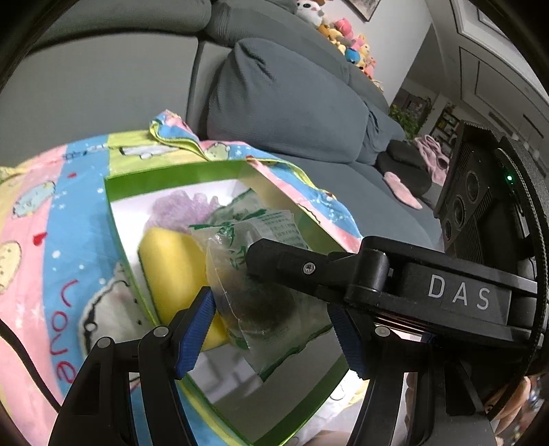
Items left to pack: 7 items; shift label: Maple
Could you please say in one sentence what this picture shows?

A black robot gripper reaches into a green-rimmed white box holding a yellow item and a crinkly clear plastic package, with a grey sofa behind it.

Find the distance between the spot at x=101, y=281 and the camera.

approximately 168mm

Give an estimate of the distance between the grey sofa located at x=292, y=102 and the yellow sponge block located at x=171, y=270.

approximately 547mm

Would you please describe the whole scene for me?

A black gripper marked "DAS" is over an open white box with a green rim, which holds a yellow item, a crinkly clear plastic package and something pale purple. The box rests on a colourful cartoon-print cloth in pink, blue and yellow. Behind it is a grey sofa with cushions, and some plush toys sit along the top of its back.

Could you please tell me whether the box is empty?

No, the box has several items in it.

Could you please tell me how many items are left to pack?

There are 7 items left to pack.

